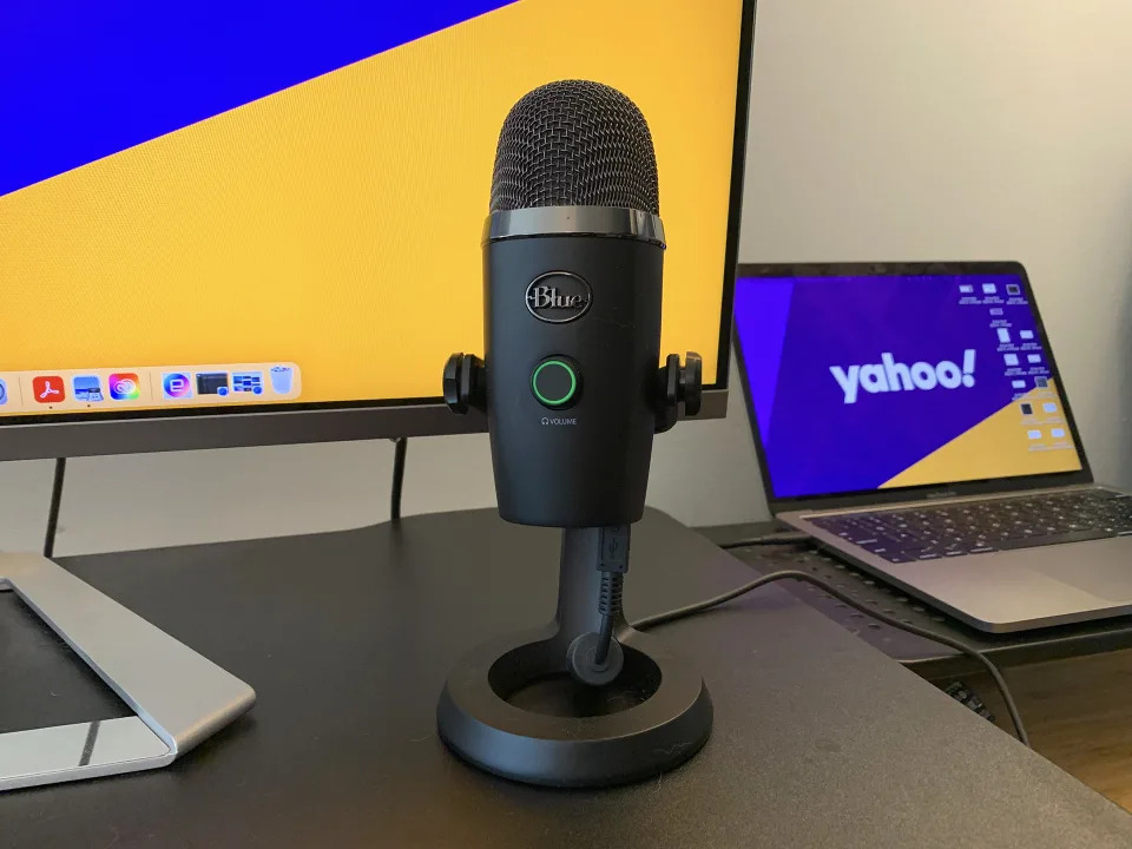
i need the depth for the laptop screen near x=900, y=382 -> 76.4 cm
What length does the microphone near x=573, y=443 have? -> 24.2 cm
Jaw opening for the microphone stand near x=568, y=712? -> 9.2 cm
How wide is the microphone near x=573, y=443, so I know how far to open the claw? -> 8.3 cm
